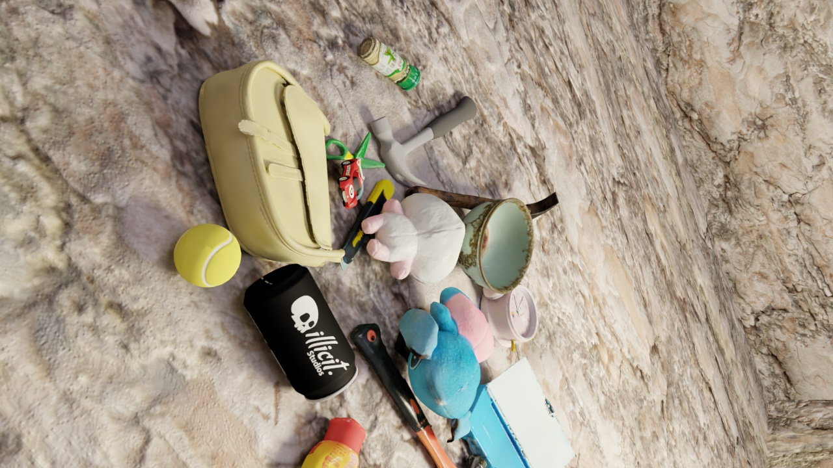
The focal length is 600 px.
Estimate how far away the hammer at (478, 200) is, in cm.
103.8
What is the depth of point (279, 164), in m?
0.659
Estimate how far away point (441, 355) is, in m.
0.801
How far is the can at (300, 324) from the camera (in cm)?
68.2
